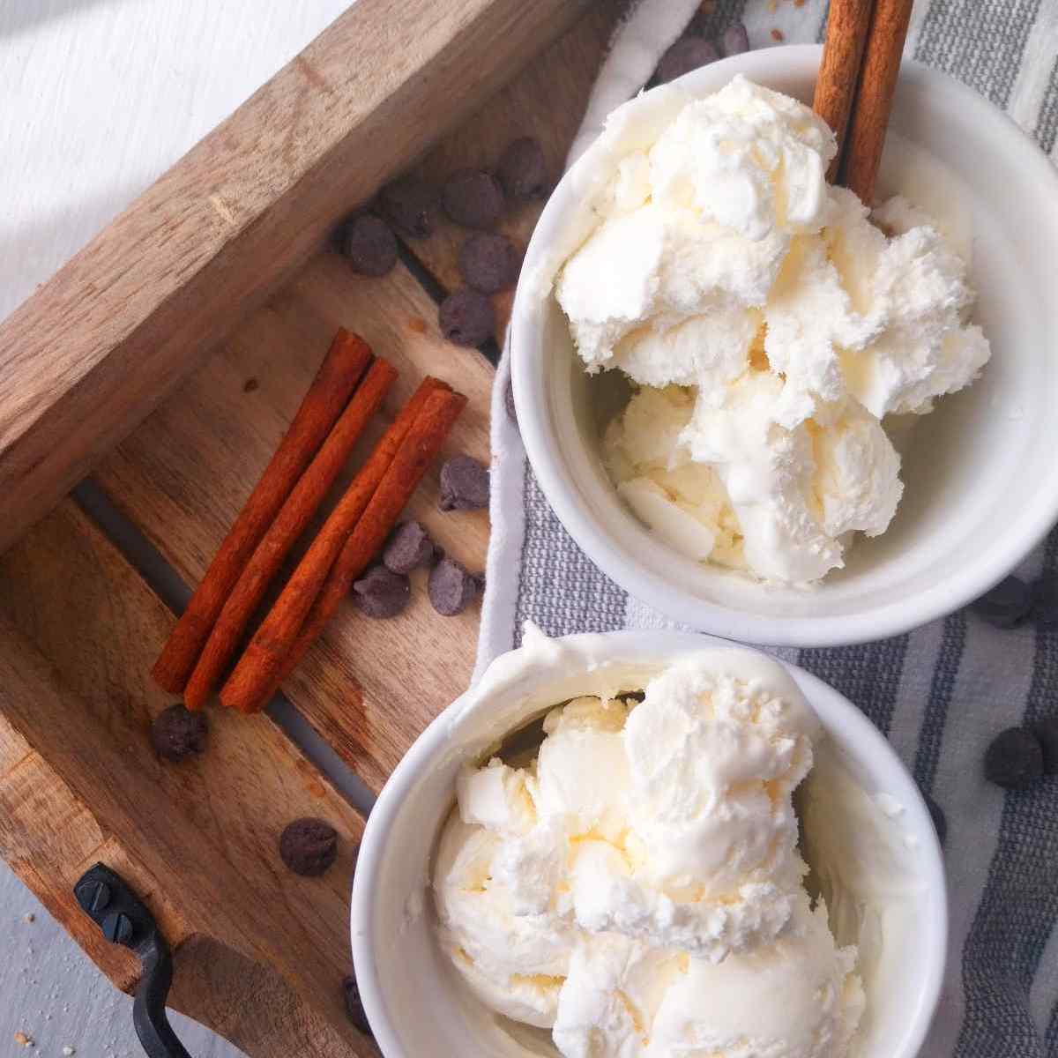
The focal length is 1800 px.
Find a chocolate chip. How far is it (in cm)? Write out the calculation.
Location: (684, 58)
Endpoints: (654, 75), (711, 44)
Size in the image = √((711 − 654)² + (75 − 44)²) = 65 px
Real size ≈ 1.2 cm
Depth = focal length × real size / size in the image = 1800 × 1.2 / 65 = 33.2 cm
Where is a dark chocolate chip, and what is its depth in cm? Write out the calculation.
Location: (1015, 760)
Endpoints: (1006, 788), (1024, 728)
Size in the image = √((1024 − 1006)² + (788 − 728)²) = 63 px
Real size ≈ 1.2 cm
Depth = focal length × real size / size in the image = 1800 × 1.2 / 63 = 34.3 cm
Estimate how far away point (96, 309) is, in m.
0.308
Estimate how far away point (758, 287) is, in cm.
28.0
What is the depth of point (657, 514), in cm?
30.2
